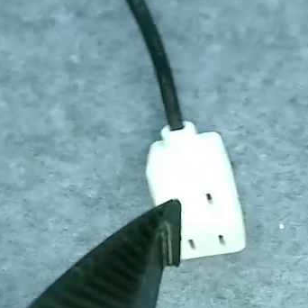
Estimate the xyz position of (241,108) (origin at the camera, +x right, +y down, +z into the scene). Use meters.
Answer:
(0.033, -0.017, 0.150)

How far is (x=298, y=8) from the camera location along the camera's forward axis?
0.134 meters

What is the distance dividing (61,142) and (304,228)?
10.9cm

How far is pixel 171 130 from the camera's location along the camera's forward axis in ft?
0.526

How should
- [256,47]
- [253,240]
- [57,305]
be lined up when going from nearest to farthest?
[57,305]
[256,47]
[253,240]

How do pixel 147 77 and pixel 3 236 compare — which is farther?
pixel 3 236

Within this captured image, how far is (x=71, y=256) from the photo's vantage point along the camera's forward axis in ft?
0.650

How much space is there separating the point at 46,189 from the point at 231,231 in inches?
3.19

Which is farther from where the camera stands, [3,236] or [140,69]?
[3,236]

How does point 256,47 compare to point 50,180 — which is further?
point 50,180

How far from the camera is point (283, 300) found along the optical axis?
0.632 feet

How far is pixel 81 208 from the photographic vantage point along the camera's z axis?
183 mm

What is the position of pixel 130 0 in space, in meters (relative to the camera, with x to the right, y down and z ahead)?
(-0.008, -0.051, 0.137)

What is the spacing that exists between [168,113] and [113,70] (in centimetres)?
2.6

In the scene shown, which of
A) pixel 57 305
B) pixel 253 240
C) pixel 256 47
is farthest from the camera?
pixel 253 240

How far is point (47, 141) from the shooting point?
0.568ft

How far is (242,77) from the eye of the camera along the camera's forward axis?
0.476ft

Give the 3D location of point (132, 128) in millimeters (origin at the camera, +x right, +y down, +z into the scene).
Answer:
(-8, -10, 164)

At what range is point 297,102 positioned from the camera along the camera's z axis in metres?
0.146

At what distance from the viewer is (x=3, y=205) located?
189 mm

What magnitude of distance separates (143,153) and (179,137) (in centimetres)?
1.7

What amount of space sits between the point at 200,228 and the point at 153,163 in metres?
0.037
